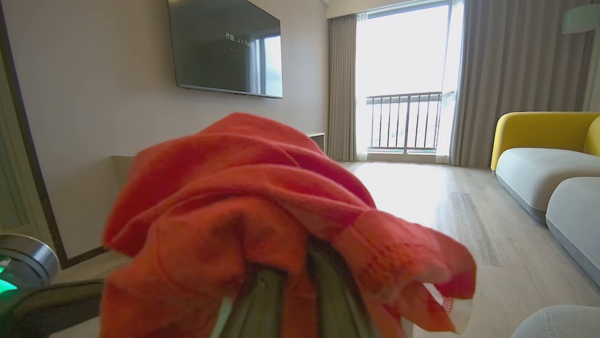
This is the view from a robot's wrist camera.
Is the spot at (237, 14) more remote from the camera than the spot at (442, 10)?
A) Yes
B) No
B

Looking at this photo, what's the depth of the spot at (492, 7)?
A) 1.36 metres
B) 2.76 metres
B

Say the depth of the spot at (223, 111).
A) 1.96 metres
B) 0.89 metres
A

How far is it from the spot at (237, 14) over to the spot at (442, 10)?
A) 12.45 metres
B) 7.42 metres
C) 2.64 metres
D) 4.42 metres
C

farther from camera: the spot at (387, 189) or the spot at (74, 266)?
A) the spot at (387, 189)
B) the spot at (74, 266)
A

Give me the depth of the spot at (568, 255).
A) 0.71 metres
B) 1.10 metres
B

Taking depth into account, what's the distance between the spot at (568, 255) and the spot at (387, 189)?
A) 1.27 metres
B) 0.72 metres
A

